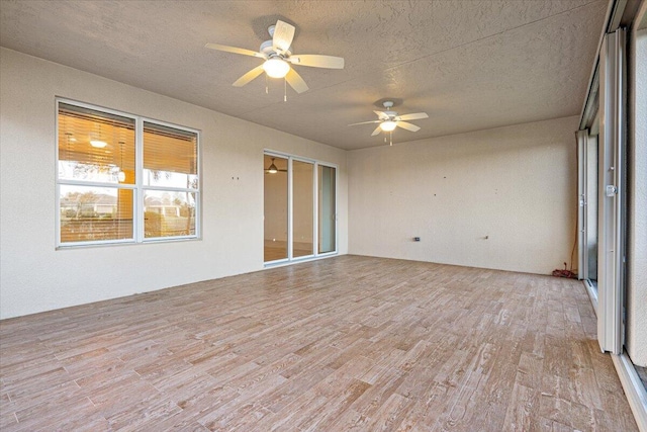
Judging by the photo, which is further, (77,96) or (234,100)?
(234,100)

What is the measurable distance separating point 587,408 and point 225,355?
2.44m

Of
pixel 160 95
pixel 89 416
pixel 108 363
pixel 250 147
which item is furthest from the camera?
pixel 250 147

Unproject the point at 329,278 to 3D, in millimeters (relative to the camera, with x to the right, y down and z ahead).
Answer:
(96, 1080, 5293)

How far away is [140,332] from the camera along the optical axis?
9.65ft

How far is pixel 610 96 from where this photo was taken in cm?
244

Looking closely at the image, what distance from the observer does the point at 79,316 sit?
3.37 meters

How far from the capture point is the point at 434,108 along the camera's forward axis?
16.2 ft

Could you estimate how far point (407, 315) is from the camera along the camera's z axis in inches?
135

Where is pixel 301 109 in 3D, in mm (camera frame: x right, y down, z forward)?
(-359, -1754, 5074)

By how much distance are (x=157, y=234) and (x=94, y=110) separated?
71.7 inches

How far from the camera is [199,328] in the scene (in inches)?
120

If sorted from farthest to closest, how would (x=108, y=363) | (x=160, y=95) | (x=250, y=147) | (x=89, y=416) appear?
(x=250, y=147) → (x=160, y=95) → (x=108, y=363) → (x=89, y=416)

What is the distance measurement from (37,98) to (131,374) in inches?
131

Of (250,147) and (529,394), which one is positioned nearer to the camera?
(529,394)

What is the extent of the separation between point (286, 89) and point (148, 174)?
2.38 m

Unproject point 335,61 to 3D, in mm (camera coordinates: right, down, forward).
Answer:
(102, -1361, 2701)

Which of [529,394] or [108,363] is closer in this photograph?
[529,394]

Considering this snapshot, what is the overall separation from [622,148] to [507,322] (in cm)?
188

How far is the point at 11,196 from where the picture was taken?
3.30 m

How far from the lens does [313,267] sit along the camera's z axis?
6.36 m

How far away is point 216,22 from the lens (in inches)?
108

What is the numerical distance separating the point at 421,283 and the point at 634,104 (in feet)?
11.0
